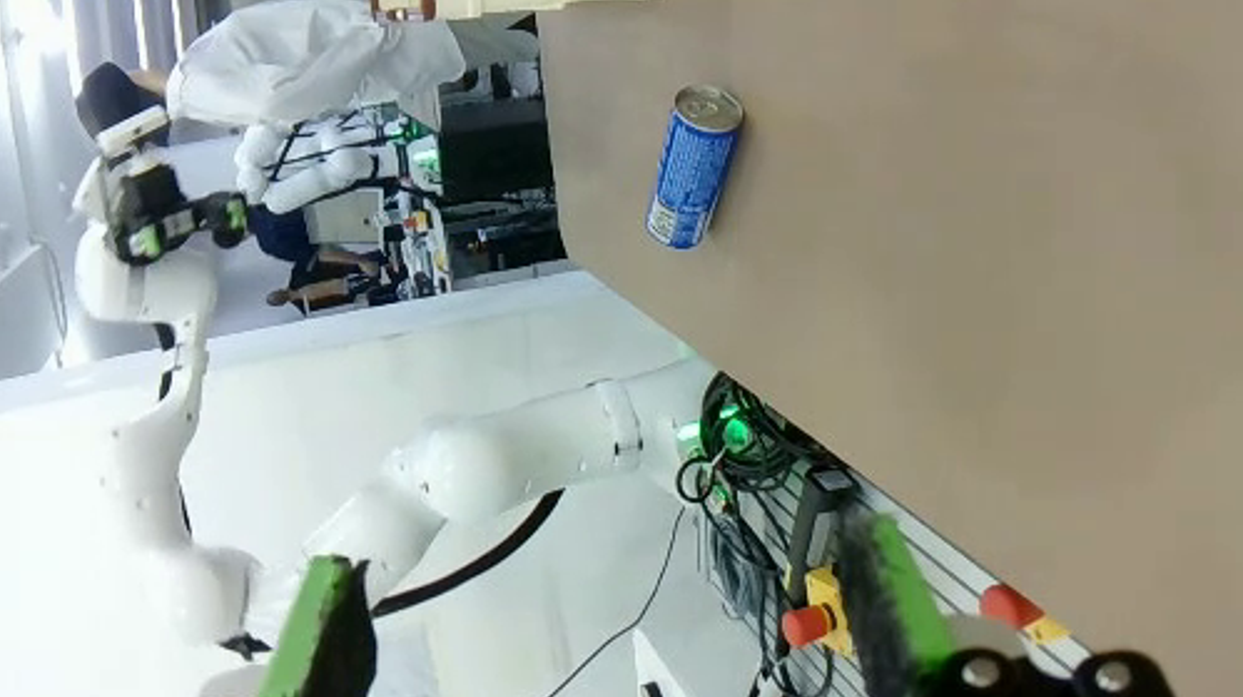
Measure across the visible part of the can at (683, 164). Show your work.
Real size ≈ 5.1 cm
Edges: (660, 159), (725, 175)
Size in the image = √((725 - 660)² + (175 - 159)²) = 67 px
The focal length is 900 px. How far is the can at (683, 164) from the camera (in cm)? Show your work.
Depth = focal length × real size / size in the image = 900 × 5.1 / 67 = 68.5 cm
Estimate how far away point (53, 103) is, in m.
3.637
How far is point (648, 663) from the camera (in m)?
1.243
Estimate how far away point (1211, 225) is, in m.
0.296
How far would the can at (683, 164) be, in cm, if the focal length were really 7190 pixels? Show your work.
Depth = focal length × real size / size in the image = 7190 × 5.1 / 67 = 547.3 cm
